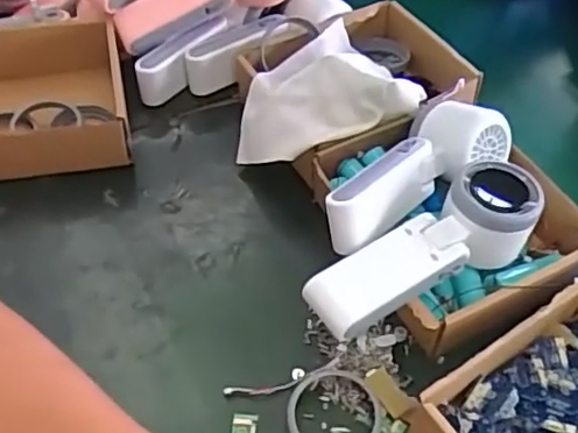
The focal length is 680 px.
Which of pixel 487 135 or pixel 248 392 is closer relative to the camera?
pixel 248 392

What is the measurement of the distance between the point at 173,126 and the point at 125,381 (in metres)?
0.24

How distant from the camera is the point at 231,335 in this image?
0.46m

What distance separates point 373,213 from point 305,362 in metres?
0.11

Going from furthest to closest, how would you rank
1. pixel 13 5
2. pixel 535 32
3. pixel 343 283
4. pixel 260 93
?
1. pixel 535 32
2. pixel 13 5
3. pixel 260 93
4. pixel 343 283

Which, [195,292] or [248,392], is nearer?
[248,392]

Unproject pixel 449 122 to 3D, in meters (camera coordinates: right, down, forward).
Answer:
(0.116, -0.068, 0.492)

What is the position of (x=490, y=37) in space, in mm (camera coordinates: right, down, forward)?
(239, -213, 810)

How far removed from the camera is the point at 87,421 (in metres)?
0.34

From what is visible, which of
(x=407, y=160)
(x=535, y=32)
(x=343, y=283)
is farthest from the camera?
(x=535, y=32)

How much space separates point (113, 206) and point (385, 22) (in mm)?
300

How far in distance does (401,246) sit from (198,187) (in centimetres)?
18.8

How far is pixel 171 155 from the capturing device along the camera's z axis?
56.9cm

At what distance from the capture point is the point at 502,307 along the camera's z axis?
1.453ft

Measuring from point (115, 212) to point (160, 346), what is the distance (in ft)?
0.42

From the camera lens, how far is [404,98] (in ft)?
1.68

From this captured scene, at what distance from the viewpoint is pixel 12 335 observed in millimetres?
369

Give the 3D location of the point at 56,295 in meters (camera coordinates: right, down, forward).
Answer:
(-0.162, 0.055, 0.471)

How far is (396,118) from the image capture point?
52.4 centimetres

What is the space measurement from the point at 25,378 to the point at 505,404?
0.28m

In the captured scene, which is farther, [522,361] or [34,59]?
[34,59]

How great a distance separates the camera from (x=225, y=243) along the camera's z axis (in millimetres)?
513

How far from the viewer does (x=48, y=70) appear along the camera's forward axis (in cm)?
60.3
